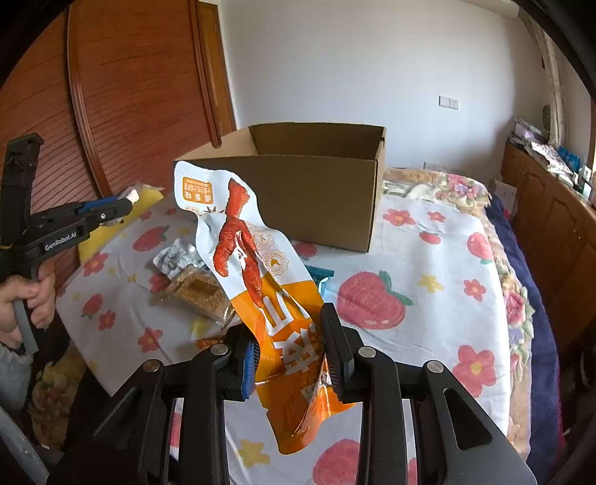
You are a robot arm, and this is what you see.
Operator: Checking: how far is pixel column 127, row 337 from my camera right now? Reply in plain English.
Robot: Estimated at 0.20m.
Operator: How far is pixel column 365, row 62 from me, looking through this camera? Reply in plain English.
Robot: I'd say 1.29m.
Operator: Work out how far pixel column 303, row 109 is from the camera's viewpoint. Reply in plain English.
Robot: 1.75m from the camera.
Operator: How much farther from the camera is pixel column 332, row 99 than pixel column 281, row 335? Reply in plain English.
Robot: It's 1.50m farther away.
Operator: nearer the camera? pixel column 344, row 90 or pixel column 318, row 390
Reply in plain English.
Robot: Closer: pixel column 318, row 390
